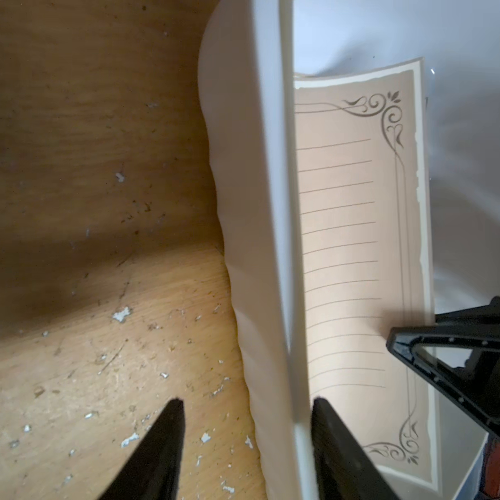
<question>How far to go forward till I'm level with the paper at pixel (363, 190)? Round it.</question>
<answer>about 4 inches</answer>
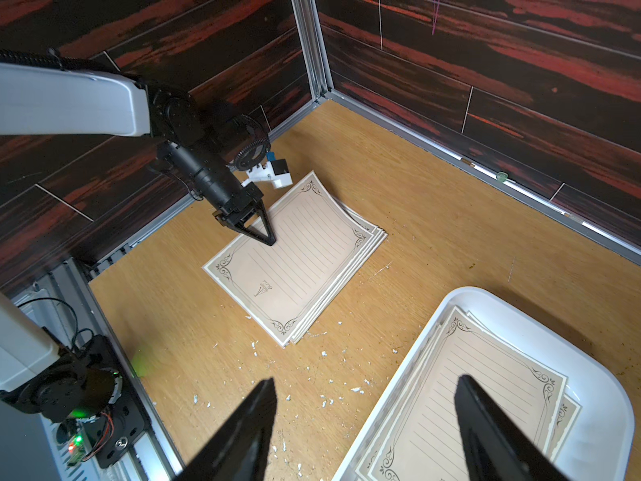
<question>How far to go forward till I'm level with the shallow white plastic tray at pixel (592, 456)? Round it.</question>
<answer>about 5 inches</answer>
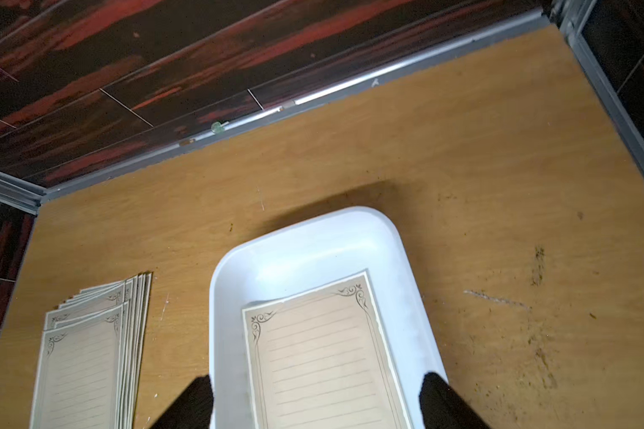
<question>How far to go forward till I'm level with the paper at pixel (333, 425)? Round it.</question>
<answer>about 5 inches</answer>
